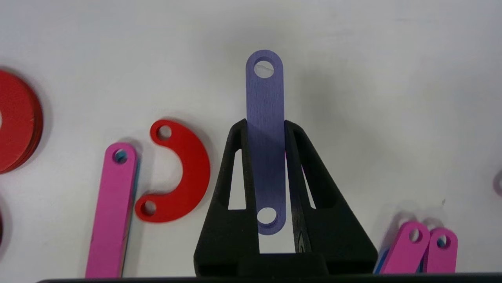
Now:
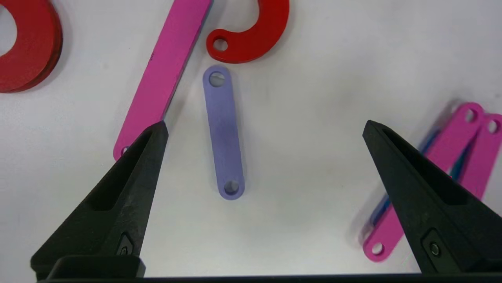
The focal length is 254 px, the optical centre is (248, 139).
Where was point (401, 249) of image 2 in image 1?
out of view
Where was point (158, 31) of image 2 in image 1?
[92, 200]
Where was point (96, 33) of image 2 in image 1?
[35, 212]
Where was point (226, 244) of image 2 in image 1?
out of view
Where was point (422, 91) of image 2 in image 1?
[363, 211]
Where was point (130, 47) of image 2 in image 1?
[68, 219]
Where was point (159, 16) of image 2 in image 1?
[92, 186]
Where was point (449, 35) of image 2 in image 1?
[380, 150]
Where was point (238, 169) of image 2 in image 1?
out of view
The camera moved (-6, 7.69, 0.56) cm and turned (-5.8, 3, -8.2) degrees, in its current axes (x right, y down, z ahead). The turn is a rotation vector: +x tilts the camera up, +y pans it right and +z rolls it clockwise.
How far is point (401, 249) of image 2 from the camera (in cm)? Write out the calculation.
In image 1: out of view, so can't triangulate
Depth ~ 19.1 cm
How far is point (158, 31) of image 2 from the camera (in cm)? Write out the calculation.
In image 1: (92, 200)
Lens distortion: small
With the camera's turn undone = (92, 200) rotated by (5.8, -3, 8.2) degrees = (70, 151)
Shift in y = 151 - 31 = 120 px
Pixels from centre = 151 - 139 = 12 px
Depth = (focal length * move down - pixels from centre * move ahead) / shift = (254 * 7.69 - 12 * 0.56) / 120 = (1953.26 - 6.72) / 120 = 1946.54 / 120 = 16.2 cm
